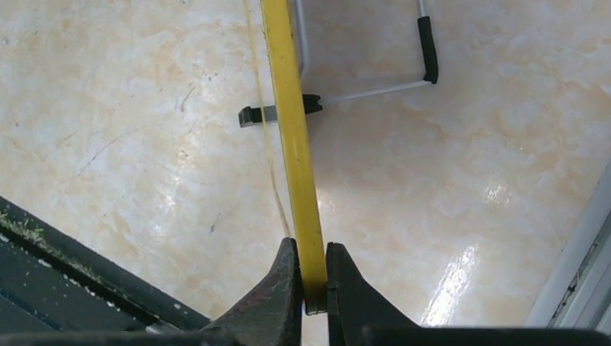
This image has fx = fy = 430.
In this picture, how far from the camera is the point at column 289, row 99, in inches?
Answer: 3.7 inches
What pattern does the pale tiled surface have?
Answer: Marbled, with tan blotches
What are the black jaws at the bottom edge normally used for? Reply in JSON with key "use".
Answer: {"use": "gripping objects"}
Give me the difference in range between point column 564, row 212 and point column 368, row 315, the first being farther. In inches, please.
Answer: 9.3 inches
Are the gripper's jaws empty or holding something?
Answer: Holding something
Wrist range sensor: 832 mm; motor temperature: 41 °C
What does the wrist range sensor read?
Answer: 832 mm
Find the depth of point column 347, row 72. In inches, please.
Answer: 14.6 inches
